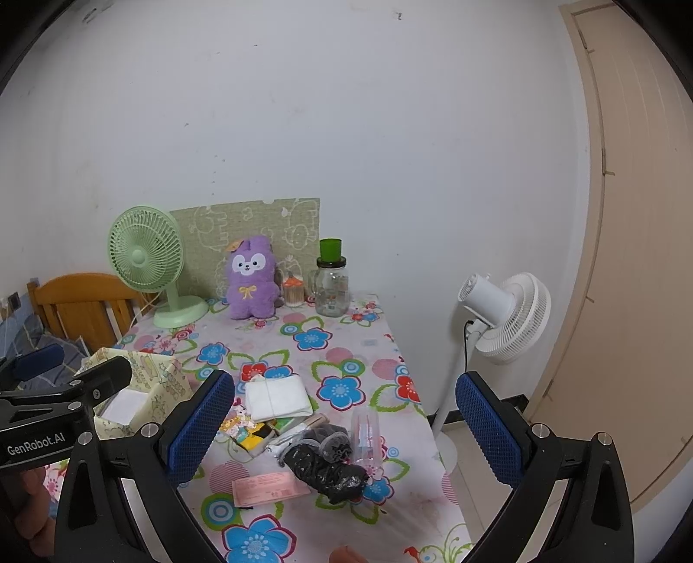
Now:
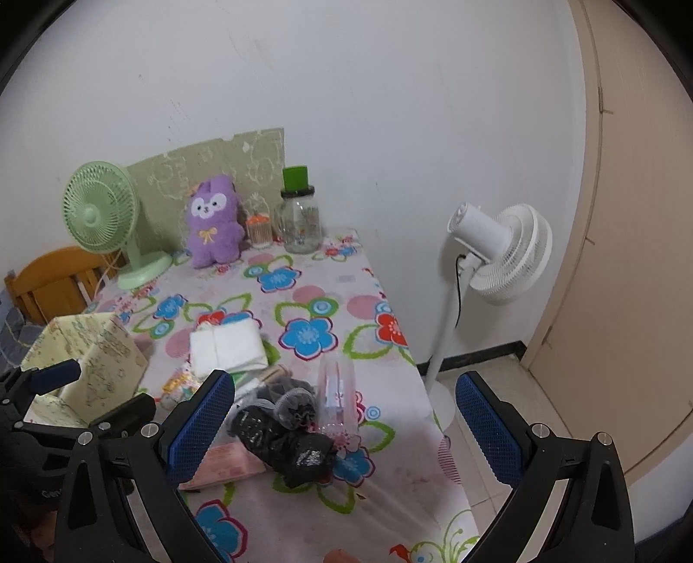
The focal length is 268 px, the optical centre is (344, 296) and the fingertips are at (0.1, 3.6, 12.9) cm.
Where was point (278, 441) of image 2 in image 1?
[323, 470]
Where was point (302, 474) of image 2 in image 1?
[342, 494]
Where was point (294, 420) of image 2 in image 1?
[336, 455]
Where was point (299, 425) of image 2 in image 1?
[339, 459]
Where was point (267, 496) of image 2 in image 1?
[311, 511]
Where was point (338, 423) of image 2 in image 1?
[368, 458]
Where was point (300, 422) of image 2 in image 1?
[340, 457]
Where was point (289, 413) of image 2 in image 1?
[333, 450]
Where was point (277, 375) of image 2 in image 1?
[320, 421]
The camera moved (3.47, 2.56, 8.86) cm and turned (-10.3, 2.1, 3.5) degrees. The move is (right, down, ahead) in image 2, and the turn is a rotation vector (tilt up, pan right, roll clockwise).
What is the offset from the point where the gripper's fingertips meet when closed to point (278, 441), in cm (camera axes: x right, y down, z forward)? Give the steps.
Same point in image 1: (323, 470)
Lens distortion: too large to triangulate
Depth ≈ 20.6 cm
Right of the camera ≈ -5.8 cm
Down from the camera ≈ 12.8 cm
From the fingertips = (right, down, depth) - fingertips = (-5.8, 12.8, 20.6) - (0.1, 3.6, 12.9) = (-5.9, 9.2, 7.7) cm
Between the fingers? no
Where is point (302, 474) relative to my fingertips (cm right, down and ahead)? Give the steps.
Same point in image 1: (342, 494)
Lens distortion: too large to triangulate
Depth ≈ 17.7 cm
Right of the camera ≈ -3.3 cm
Down from the camera ≈ 14.2 cm
From the fingertips = (right, down, depth) - fingertips = (-3.3, 14.2, 17.7) - (0.1, 3.6, 12.9) = (-3.4, 10.6, 4.8) cm
Between the fingers? no
